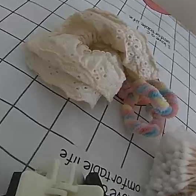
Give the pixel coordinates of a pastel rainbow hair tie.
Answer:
(149, 108)

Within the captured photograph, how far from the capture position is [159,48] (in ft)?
0.894

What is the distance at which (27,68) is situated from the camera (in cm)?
16.4

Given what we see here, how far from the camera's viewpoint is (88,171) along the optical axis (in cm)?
14.3

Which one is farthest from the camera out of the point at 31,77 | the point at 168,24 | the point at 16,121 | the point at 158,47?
the point at 168,24

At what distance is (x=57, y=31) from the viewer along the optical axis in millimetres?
195

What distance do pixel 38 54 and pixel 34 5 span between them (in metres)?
0.093

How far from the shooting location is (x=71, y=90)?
0.461 feet

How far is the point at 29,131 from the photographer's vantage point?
0.453 ft

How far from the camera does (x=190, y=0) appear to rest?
402mm

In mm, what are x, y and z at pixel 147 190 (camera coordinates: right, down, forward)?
(39, 66, 154)

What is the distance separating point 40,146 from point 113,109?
0.227ft

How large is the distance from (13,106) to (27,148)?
31 mm

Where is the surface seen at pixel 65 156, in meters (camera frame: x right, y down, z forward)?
(-0.020, 0.038, 0.141)

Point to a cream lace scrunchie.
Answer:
(84, 63)

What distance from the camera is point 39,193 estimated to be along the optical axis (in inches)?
3.30

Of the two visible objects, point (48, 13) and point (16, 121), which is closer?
point (16, 121)

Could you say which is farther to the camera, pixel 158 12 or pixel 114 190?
pixel 158 12

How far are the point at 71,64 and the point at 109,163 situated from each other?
0.072m
